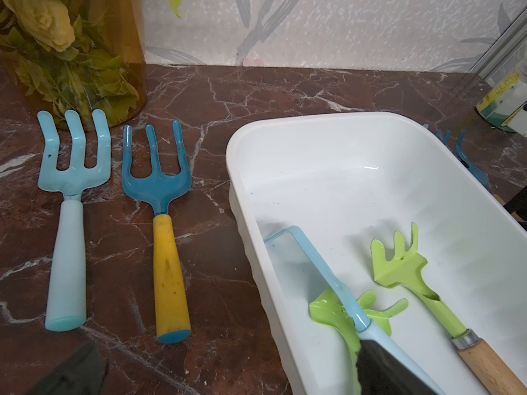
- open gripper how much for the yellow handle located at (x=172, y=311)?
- 0.022 meters.
